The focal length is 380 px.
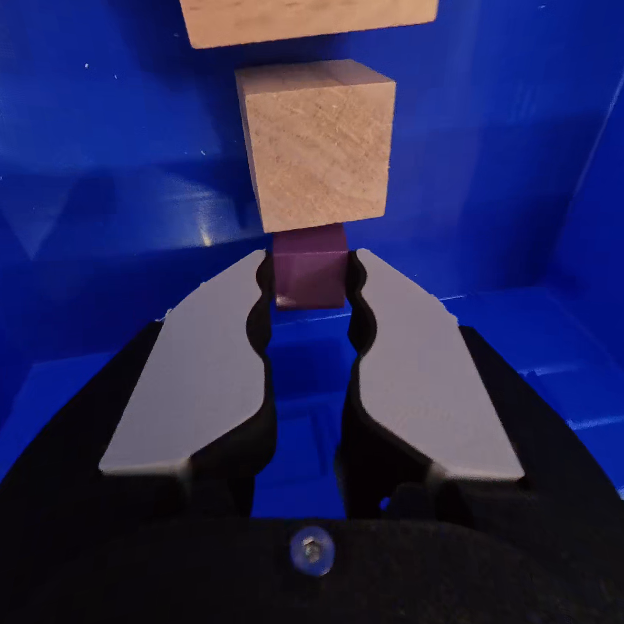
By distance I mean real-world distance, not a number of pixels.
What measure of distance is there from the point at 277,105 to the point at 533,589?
0.331ft

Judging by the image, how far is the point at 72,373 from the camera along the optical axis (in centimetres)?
18.2

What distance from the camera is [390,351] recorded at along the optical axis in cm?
8.6

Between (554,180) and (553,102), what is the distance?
0.036 meters

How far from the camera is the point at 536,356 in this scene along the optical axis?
0.586ft

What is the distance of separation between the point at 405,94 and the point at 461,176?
0.044 m

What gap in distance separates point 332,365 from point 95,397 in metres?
0.118

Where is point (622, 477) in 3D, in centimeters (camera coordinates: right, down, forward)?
(11.3, 5.9, 14.4)

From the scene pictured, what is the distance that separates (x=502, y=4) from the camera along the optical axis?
11.8 centimetres

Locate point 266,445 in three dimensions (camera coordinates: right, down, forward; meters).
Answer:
(-0.009, 0.026, 0.079)

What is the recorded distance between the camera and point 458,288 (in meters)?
0.201

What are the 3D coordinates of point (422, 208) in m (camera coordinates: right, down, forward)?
(0.049, -0.046, 0.165)

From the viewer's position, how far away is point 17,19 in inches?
3.98

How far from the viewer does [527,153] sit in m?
0.155

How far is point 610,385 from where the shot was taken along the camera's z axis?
16.8cm

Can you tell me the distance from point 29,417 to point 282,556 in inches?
6.55

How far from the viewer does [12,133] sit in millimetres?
119
